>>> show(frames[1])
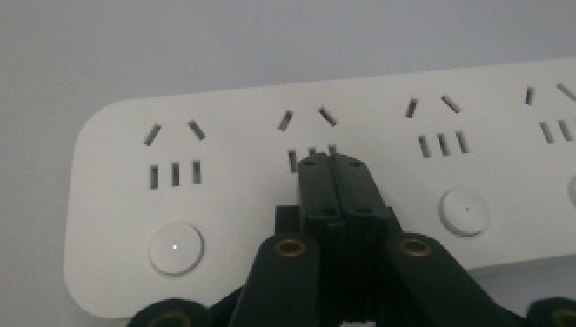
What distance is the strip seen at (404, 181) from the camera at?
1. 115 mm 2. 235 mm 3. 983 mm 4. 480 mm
1
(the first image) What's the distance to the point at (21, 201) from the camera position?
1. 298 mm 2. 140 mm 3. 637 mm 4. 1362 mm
2
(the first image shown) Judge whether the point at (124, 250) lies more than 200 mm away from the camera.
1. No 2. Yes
1
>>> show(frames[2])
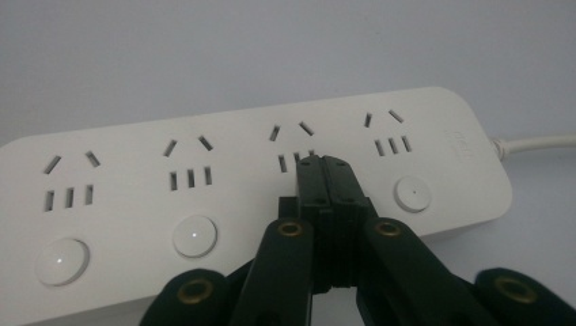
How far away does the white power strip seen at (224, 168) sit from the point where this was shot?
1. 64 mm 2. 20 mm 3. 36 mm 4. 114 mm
4
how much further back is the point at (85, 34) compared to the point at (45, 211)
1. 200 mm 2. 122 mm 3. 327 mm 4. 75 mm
4
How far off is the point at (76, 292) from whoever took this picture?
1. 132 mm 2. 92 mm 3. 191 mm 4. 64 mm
2
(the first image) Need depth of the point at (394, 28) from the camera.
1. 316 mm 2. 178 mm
2
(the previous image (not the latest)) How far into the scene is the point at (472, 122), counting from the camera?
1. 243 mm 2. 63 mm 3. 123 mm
3
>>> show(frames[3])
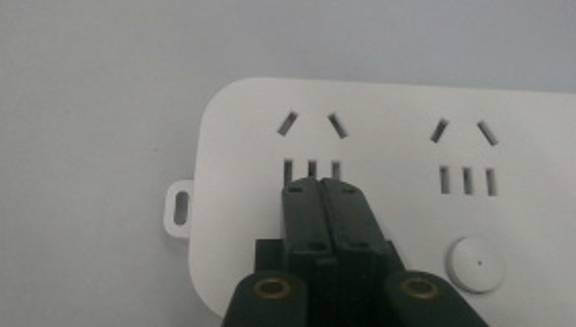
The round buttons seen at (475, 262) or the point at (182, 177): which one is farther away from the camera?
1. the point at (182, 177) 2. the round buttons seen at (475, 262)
1
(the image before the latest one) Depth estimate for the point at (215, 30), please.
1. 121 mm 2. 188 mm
2
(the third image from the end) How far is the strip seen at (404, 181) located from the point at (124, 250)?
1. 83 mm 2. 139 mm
1
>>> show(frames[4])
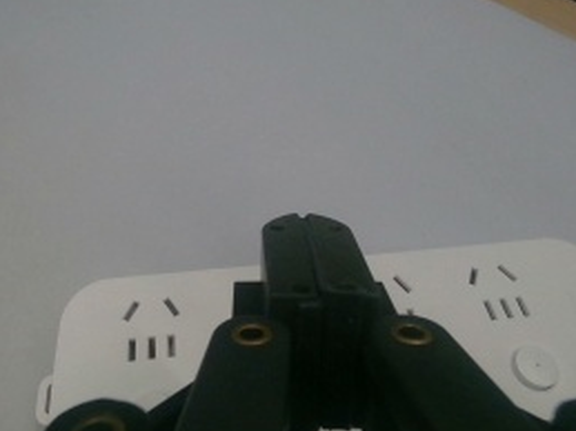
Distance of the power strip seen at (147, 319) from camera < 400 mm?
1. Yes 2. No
1
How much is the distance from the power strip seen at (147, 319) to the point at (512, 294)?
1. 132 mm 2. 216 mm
1
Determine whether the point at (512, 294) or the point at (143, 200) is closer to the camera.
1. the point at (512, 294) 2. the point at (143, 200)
1
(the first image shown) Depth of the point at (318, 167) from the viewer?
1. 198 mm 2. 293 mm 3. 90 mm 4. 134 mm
3
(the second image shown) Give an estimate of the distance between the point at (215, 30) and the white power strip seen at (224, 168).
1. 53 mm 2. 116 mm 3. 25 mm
2
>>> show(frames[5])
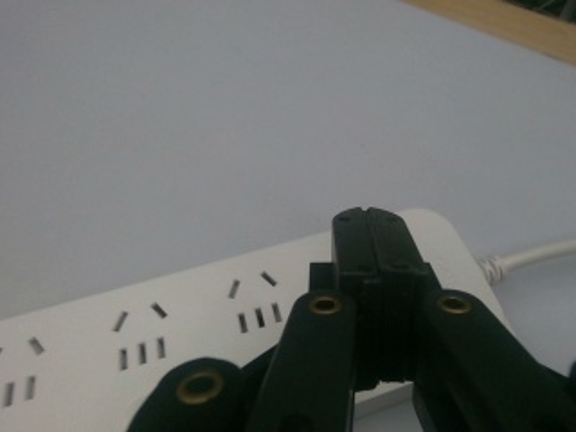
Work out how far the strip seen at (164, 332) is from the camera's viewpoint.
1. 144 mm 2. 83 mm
1
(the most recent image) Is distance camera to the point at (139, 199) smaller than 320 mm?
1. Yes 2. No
1
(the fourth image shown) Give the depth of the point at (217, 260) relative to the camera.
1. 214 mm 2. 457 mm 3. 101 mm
1
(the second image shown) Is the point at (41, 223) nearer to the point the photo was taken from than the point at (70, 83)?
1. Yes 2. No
1
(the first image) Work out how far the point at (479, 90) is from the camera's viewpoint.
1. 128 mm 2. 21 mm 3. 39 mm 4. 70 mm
1
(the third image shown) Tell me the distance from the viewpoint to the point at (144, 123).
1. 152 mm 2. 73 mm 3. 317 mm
1
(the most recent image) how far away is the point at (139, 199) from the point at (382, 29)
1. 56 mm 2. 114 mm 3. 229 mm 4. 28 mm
3
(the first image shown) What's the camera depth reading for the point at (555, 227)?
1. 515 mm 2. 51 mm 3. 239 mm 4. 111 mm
4
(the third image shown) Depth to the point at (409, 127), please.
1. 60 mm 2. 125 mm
2
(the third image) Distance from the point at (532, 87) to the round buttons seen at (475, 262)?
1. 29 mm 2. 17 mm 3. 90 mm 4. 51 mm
3
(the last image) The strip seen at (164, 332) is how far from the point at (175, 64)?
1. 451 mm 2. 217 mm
2
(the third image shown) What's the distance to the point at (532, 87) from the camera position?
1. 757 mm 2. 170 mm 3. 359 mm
2
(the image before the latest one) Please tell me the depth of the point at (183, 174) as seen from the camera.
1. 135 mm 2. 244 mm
2
